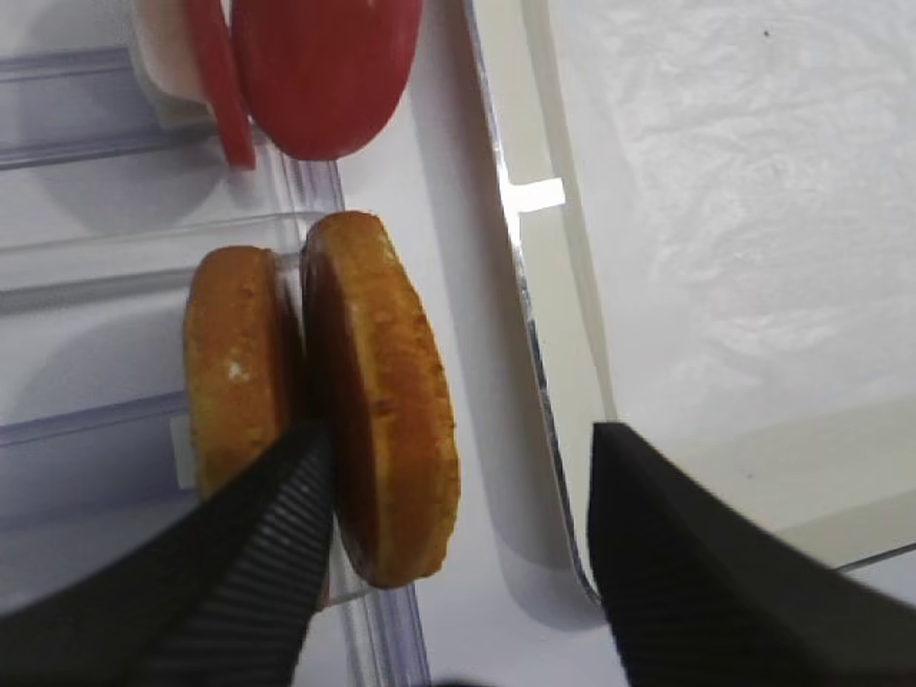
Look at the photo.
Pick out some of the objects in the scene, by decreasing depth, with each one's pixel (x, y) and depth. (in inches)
1. white tray: [815, 448], 11.1 in
2. white tray: [108, 222], 9.3 in
3. red plastic object: [322, 79], 7.9 in
4. red plastic object: [209, 32], 6.6 in

